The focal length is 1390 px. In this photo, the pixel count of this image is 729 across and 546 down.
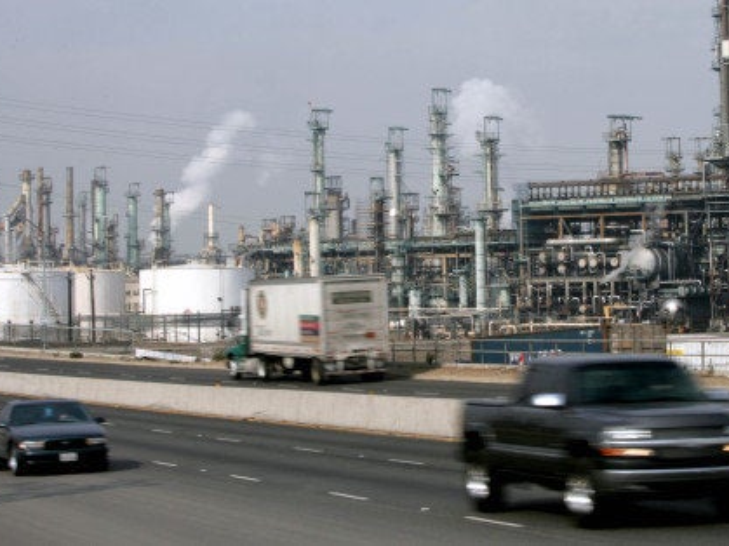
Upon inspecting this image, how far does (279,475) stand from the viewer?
23.3m

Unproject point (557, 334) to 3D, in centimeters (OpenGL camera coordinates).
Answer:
(995, -319, -7152)

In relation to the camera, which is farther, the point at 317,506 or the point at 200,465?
the point at 200,465

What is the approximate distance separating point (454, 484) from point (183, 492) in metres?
4.08

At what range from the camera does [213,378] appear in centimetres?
6127

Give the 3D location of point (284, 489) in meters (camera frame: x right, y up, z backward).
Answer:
(-1.19, -3.24, -20.95)

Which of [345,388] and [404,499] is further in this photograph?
[345,388]

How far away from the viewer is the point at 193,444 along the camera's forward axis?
32.0 metres

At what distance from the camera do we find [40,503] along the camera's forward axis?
20.6 metres

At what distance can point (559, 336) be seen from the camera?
71.9m

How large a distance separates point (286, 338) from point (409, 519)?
37574 mm

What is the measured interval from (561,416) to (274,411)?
25621 millimetres

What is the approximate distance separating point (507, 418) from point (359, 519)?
2.31 meters

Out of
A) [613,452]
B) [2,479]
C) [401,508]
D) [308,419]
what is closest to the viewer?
[613,452]

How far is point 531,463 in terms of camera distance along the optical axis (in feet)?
49.4

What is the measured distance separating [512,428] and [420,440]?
15205 millimetres

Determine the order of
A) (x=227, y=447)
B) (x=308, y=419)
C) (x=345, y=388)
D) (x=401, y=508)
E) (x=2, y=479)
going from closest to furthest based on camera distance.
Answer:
(x=401, y=508), (x=2, y=479), (x=227, y=447), (x=308, y=419), (x=345, y=388)

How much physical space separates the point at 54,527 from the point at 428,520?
4660 millimetres

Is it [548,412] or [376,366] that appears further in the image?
[376,366]

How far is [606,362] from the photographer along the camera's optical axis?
47.9ft

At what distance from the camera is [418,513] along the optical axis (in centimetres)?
1693

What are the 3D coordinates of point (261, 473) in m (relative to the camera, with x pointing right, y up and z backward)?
(-1.74, -3.41, -23.79)

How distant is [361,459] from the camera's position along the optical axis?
26.0 metres
